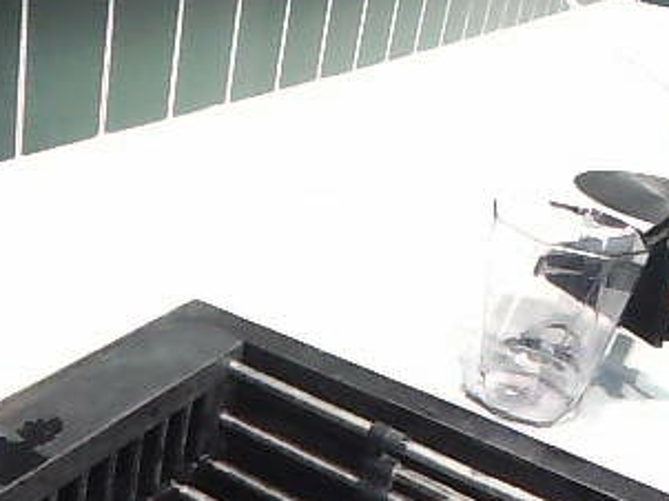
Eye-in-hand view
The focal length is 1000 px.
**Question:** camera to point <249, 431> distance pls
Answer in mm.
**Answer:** 534 millimetres, roughly.

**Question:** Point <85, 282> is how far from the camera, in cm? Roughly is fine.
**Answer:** 58 centimetres from the camera.

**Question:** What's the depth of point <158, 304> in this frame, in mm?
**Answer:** Roughly 576 millimetres.

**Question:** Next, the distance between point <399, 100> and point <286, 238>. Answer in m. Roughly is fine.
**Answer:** Around 0.37 metres, point to point.

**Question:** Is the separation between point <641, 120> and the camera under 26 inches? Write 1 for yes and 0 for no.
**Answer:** 0

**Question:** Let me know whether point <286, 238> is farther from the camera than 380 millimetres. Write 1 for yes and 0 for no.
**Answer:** 1

